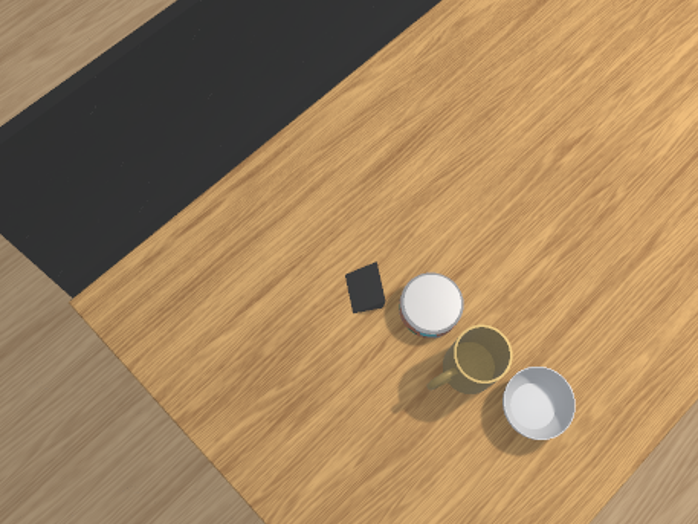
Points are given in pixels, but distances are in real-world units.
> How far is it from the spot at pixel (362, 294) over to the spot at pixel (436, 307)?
10.1 centimeters
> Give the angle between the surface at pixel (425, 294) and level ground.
0°
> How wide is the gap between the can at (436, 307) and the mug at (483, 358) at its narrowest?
1.7 centimeters
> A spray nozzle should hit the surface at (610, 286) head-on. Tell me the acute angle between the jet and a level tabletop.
90°
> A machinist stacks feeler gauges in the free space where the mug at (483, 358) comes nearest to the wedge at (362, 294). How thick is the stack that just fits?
10.5 centimeters
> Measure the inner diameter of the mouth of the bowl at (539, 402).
9.2 centimeters
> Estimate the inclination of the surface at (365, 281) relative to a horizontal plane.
41°
